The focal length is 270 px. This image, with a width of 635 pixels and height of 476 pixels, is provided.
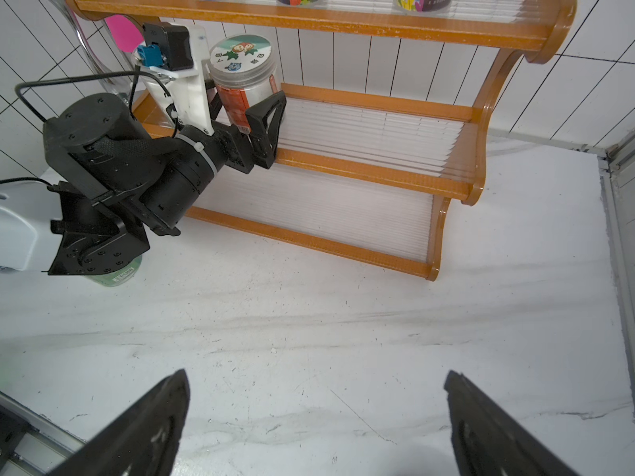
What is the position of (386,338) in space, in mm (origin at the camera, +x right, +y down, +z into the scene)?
(101, 137, 392)

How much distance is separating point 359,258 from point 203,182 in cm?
25.9

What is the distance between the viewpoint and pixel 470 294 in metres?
0.413

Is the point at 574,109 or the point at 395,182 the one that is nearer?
the point at 395,182

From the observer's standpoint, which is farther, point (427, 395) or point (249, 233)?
point (249, 233)

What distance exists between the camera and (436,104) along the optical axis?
378 mm

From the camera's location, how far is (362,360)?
38.1 cm

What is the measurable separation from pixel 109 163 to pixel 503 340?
50.6cm

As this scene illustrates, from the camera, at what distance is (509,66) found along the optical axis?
28.9 centimetres

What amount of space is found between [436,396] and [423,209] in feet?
0.919

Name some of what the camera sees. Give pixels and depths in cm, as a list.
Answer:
- seed container [241,78]: 30.2 cm

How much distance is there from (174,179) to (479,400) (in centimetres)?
28.7

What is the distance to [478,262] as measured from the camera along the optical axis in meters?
0.435

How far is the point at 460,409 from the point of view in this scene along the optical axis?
0.285ft

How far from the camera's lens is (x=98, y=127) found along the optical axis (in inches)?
8.38

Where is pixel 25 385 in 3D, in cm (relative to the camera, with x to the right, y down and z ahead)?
(-43.7, 20.7, 39.3)

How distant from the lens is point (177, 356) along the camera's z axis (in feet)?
1.309

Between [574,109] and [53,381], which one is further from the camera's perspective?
[574,109]
